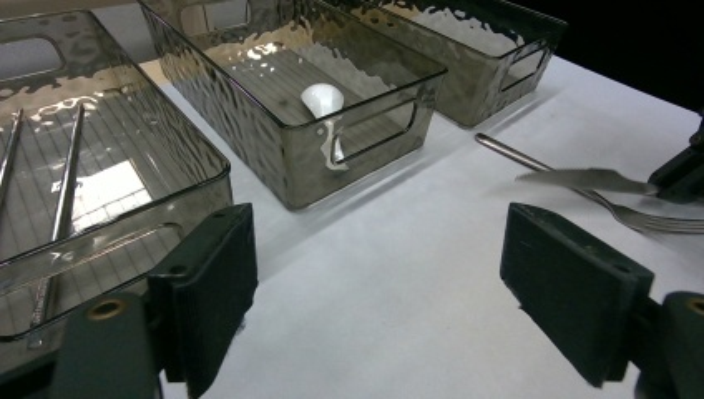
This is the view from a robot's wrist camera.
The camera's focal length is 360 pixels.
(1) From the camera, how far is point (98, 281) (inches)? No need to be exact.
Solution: Approximately 8 in.
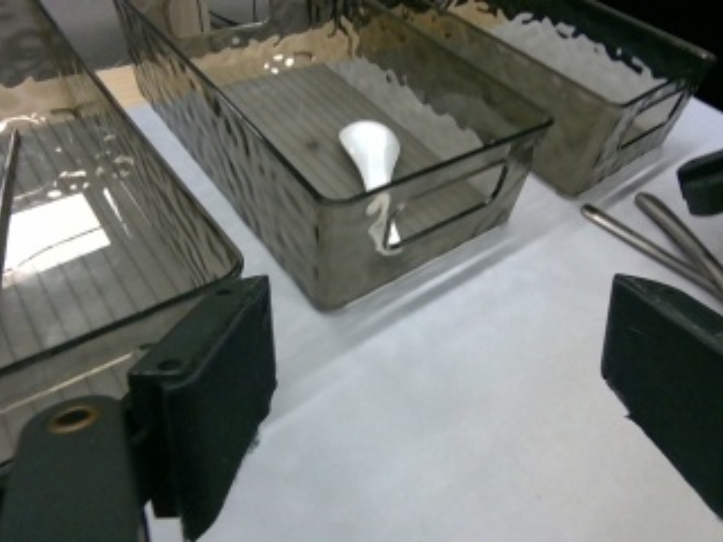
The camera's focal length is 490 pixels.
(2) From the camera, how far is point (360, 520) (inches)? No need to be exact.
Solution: Approximately 8 in.
